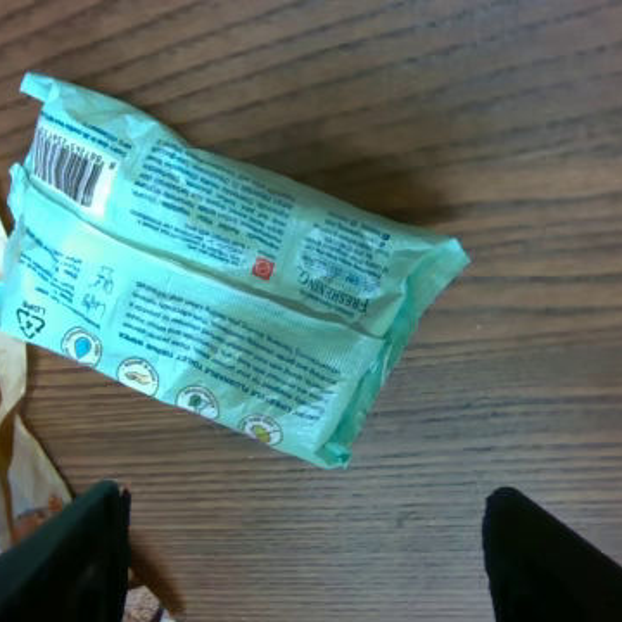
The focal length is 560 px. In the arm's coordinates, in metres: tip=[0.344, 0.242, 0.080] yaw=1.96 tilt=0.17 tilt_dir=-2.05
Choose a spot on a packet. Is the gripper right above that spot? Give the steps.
Packet: at (199, 277)
Going straight down, the gripper lands at: (344, 377)
Offset right in the image ≈ -0.040 m
Offset up in the image ≈ 0.025 m
Image right, in the arm's axes = (cos(yaw), sin(yaw)) = (cos(1.96), sin(1.96)) = (-0.379, 0.925)
Image up, in the arm's axes = (-sin(yaw), cos(yaw)) = (-0.925, -0.379)
Move = offset right × image right + offset up × image up = -0.040 × (-0.379, 0.925) + 0.025 × (-0.925, -0.379) = (-0.008, -0.046) m
New position = tip + move = (0.344, 0.242) + (-0.008, -0.046) = (0.336, 0.196) m
Length of the move = √((-0.008)² + (-0.046)²) = 0.047 m
Lined up (within 0.02 m)? 0.047 ≥ 0.02, so no
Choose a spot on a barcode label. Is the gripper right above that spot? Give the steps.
Barcode label: at (73, 166)
Going straight down, the gripper lands at: (344, 377)
Offset right in the image ≈ -0.071 m
Offset up in the image ≈ 0.054 m
Image right, in the arm's axes = (cos(yaw), sin(yaw)) = (cos(1.96), sin(1.96)) = (-0.379, 0.925)
Image up, in the arm's axes = (-sin(yaw), cos(yaw)) = (-0.925, -0.379)
Move = offset right × image right + offset up × image up = -0.071 × (-0.379, 0.925) + 0.054 × (-0.925, -0.379) = (-0.023, -0.086) m
New position = tip + move = (0.344, 0.242) + (-0.023, -0.086) = (0.321, 0.156) m
Length of the move = √((-0.023)² + (-0.086)²) = 0.089 m
Lined up (within 0.02 m)? 0.089 ≥ 0.02, so no
